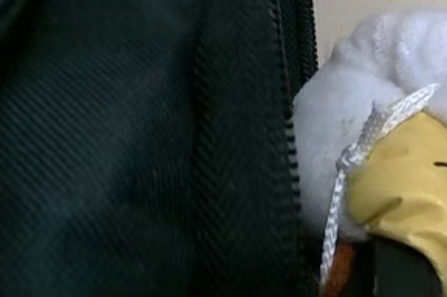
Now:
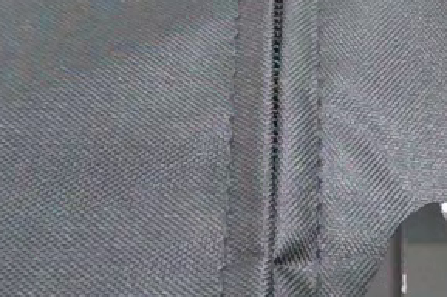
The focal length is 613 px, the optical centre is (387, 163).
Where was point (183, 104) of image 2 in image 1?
out of view
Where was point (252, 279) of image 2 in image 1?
out of view
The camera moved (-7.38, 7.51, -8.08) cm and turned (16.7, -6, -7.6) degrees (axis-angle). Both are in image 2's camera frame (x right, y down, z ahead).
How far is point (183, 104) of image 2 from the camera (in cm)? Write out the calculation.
Same point in image 1: out of view, so can't triangulate
Depth by eye ≈ 11.2 cm
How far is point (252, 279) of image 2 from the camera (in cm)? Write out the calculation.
Same point in image 1: out of view, so can't triangulate
Depth by eye ≈ 8.9 cm
